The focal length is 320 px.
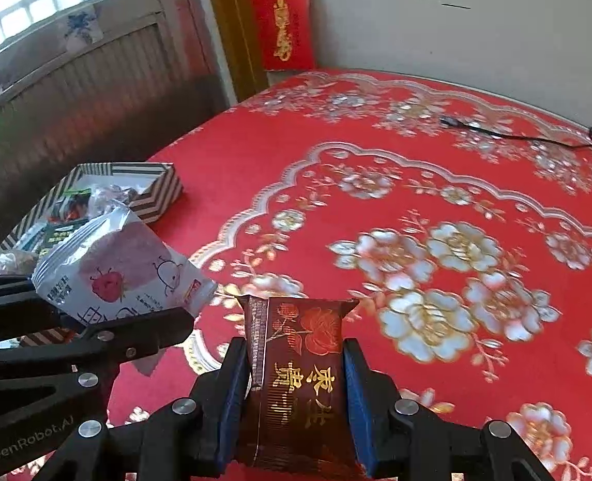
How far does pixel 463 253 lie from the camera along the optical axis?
0.22 meters

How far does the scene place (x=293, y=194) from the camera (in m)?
0.29

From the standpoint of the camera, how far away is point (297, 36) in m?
0.59

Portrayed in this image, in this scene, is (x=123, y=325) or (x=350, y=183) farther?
(x=350, y=183)

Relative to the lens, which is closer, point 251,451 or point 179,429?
point 179,429

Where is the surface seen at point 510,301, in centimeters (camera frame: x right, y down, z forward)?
(14.8, 3.8, 18.1)

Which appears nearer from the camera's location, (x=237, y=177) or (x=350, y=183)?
(x=350, y=183)

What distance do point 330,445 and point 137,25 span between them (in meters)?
0.71

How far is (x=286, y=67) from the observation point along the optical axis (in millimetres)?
662

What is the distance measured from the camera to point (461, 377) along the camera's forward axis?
0.505 ft

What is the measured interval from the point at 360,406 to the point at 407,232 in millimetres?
183

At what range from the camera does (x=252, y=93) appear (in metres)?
0.74

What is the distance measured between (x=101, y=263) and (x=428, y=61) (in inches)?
24.33

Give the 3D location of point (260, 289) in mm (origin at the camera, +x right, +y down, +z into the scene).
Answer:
(-25, 34, 221)

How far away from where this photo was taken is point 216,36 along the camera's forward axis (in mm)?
610

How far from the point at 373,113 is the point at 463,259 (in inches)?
10.64

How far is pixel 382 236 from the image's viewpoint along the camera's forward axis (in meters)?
0.24

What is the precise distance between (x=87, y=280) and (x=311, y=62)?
2.128 feet

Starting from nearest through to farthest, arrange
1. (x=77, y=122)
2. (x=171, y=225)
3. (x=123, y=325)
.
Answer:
(x=123, y=325) → (x=171, y=225) → (x=77, y=122)

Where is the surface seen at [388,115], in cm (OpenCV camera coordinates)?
(12.3, -17.1, 39.5)

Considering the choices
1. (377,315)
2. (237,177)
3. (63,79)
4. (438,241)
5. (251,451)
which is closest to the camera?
(251,451)

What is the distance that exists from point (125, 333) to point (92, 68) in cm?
57.9

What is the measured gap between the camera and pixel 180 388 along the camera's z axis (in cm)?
17.5
